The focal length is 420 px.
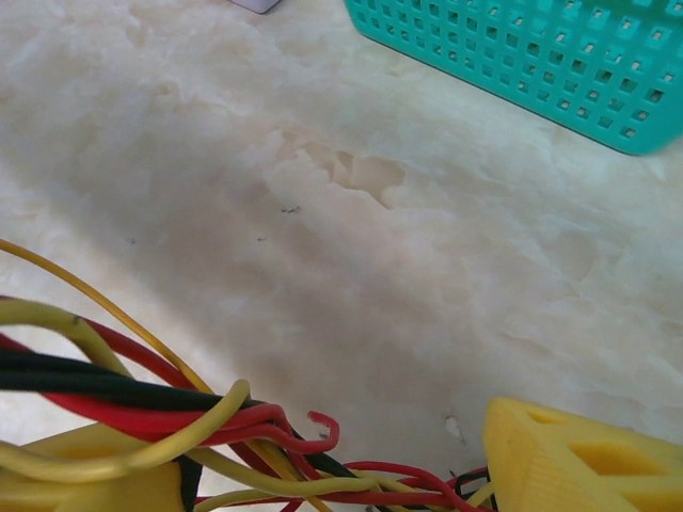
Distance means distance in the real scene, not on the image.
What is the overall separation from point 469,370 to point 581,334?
0.050 m

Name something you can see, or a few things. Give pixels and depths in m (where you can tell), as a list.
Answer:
- teal basket (534, 53): 0.190 m
- wires (213, 416)

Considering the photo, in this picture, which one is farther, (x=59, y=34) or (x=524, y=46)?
(x=59, y=34)

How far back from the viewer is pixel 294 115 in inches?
9.65

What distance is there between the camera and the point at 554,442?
0.069 metres

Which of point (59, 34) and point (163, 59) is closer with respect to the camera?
point (163, 59)

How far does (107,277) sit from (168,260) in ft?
0.103

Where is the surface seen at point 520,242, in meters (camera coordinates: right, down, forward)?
(0.084, -0.008, 0.197)

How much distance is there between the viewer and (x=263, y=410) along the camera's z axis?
0.250ft

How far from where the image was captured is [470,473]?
15.7 cm

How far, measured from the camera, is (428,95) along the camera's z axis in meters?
0.242

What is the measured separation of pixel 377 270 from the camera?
197 mm

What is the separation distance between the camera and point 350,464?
160 mm

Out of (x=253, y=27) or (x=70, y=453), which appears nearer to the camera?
(x=70, y=453)

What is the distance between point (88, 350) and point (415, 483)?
0.121 meters

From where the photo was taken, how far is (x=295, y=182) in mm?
223

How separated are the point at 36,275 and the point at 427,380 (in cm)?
20.0

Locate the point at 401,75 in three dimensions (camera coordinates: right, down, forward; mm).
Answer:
(36, -112, 252)
